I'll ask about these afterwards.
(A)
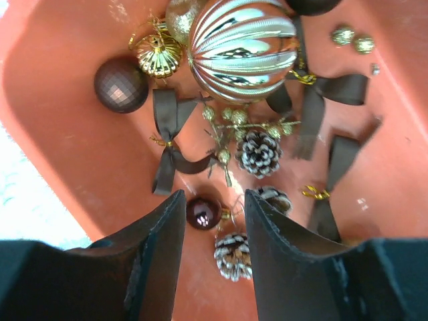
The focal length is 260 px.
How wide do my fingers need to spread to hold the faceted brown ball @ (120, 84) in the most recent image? about 45 millimetres
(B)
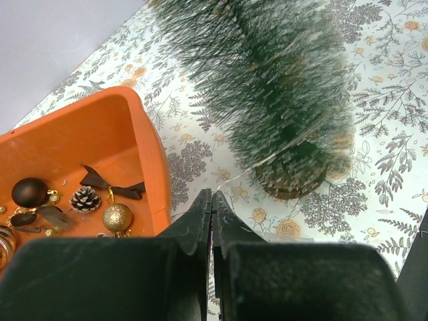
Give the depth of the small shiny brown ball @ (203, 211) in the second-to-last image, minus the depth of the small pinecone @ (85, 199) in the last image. -107 millimetres
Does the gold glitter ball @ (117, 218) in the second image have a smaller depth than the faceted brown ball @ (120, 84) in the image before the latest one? no
